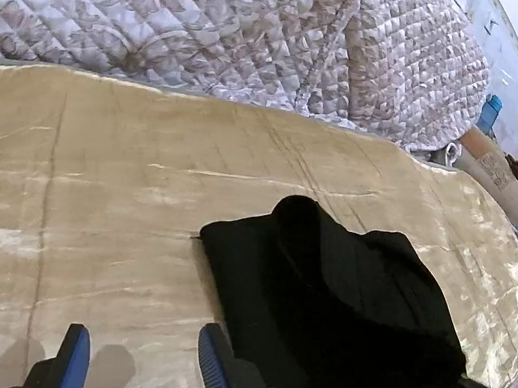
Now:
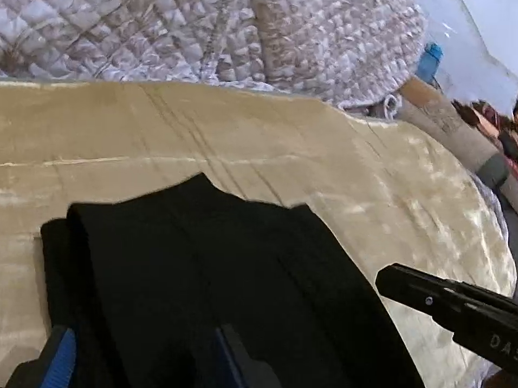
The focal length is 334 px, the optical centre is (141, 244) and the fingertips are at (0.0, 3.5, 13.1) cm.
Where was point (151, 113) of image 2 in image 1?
[265, 138]
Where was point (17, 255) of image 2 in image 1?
[179, 250]
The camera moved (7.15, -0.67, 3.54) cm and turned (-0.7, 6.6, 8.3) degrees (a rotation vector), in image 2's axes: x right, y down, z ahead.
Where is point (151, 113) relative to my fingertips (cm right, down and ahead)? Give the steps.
Same point in image 1: (265, 138)
Lens distortion: too large to triangulate
Depth by eye ≈ 33.0 cm
Right of the camera ≈ 1.1 cm
Down from the camera ≈ -13.7 cm
Offset = (right, down, depth) − fingertips = (1.1, -13.7, 33.0) − (0.0, 3.5, 13.1) = (1.1, -17.2, 19.9) cm
Between the fingers? no
